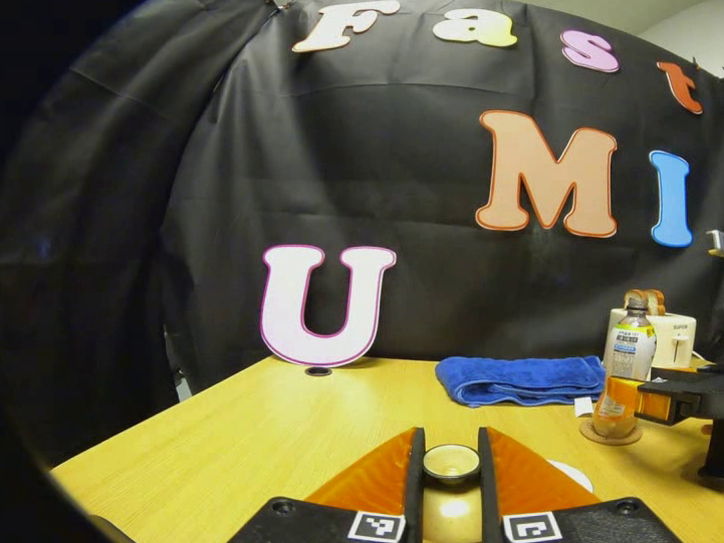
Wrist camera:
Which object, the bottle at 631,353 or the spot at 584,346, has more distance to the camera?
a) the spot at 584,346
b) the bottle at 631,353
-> a) the spot at 584,346
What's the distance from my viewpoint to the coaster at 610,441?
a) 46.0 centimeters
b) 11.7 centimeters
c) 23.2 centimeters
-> c) 23.2 centimeters
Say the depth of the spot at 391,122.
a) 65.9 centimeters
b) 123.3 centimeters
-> a) 65.9 centimeters
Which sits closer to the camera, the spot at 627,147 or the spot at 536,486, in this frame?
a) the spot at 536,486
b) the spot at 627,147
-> a) the spot at 536,486
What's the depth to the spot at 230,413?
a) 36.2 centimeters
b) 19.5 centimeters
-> a) 36.2 centimeters
